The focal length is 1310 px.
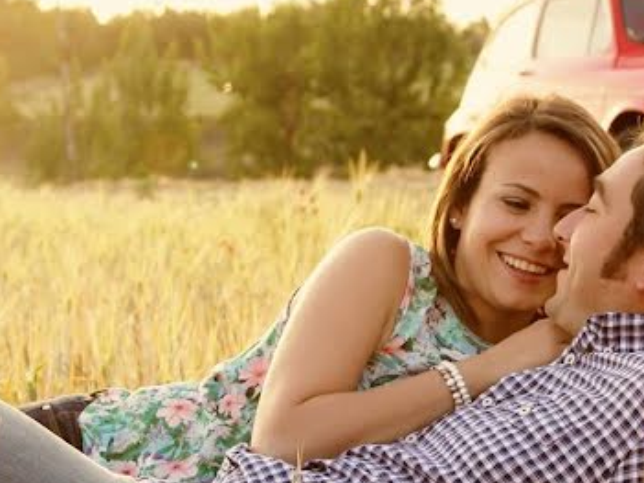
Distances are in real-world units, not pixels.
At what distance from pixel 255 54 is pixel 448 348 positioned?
2736 cm

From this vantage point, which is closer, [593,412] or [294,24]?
[593,412]

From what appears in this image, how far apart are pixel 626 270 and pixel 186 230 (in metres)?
4.02

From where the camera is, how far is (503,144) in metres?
2.29

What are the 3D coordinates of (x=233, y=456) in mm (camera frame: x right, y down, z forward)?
(-134, 329, 1983)

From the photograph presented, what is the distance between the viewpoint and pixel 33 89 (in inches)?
2053

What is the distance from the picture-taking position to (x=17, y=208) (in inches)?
343

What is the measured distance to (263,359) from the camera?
93.5 inches

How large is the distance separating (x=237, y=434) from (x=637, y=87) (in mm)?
5696

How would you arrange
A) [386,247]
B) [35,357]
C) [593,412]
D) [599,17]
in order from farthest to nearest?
[599,17], [35,357], [386,247], [593,412]

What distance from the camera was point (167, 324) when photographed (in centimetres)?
306

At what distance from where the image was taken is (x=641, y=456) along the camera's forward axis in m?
1.66

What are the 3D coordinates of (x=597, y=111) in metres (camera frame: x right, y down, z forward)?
(1.58, -0.75, 7.84)

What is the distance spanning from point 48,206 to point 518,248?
23.6ft

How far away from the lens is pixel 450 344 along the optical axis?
88.1 inches

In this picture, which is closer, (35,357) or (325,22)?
(35,357)

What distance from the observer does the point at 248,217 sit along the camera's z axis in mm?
6185

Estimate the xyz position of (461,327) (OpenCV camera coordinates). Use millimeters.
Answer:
(237, 149, 2271)

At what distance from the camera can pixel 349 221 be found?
4.00 m

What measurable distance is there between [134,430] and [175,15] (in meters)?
52.8

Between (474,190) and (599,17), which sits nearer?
(474,190)

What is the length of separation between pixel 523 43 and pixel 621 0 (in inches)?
39.7

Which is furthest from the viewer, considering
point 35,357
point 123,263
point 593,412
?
point 123,263
